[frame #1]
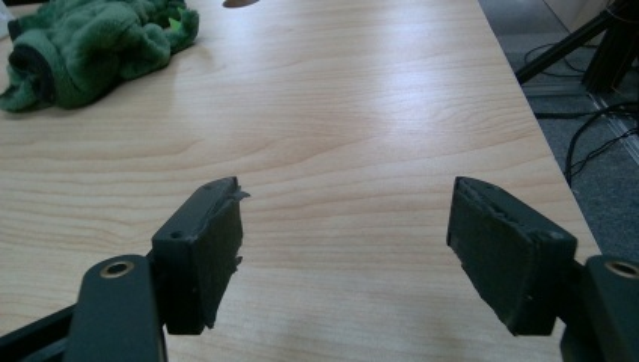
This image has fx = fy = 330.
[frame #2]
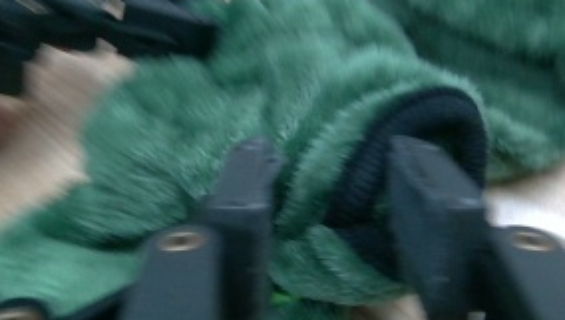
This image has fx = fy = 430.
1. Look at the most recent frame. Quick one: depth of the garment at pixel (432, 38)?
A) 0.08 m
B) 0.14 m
B)
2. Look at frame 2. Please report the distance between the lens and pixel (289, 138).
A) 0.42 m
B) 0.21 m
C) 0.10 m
C)
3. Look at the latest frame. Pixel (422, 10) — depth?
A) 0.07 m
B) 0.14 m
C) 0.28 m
B)
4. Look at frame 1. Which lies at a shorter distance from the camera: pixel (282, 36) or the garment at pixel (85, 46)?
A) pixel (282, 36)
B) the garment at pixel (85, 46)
B)
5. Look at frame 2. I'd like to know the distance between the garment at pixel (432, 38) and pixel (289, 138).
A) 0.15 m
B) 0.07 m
B)
